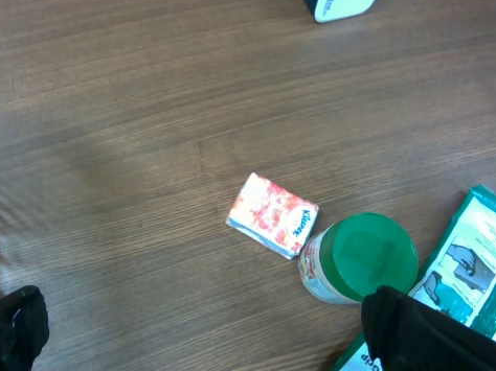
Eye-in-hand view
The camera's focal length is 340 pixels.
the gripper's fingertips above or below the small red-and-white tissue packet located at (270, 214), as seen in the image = below
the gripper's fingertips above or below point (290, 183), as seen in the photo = below
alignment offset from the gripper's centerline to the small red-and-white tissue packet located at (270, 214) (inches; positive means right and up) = [2.2, -3.7]
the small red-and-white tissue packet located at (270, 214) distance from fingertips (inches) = 9.0
